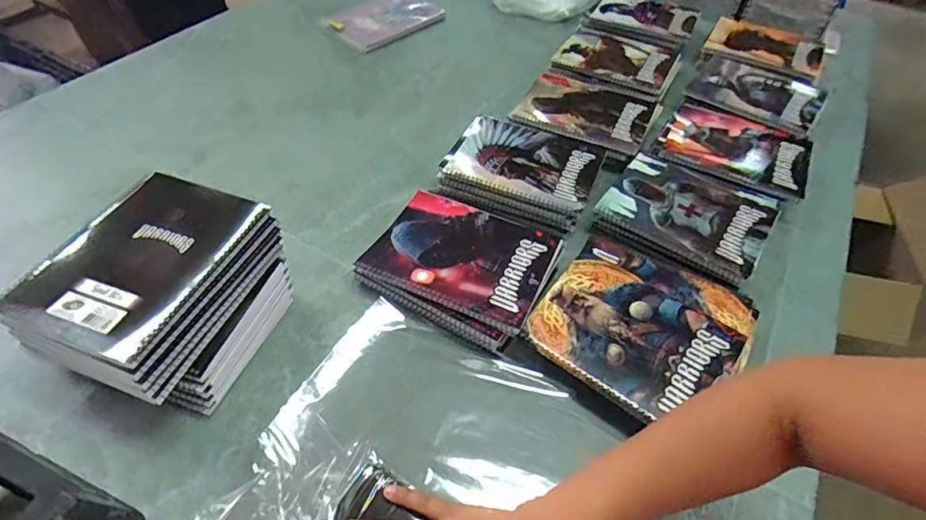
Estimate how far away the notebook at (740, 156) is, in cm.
72.8
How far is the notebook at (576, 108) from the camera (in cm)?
77.7
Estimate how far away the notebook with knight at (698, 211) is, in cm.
64.6
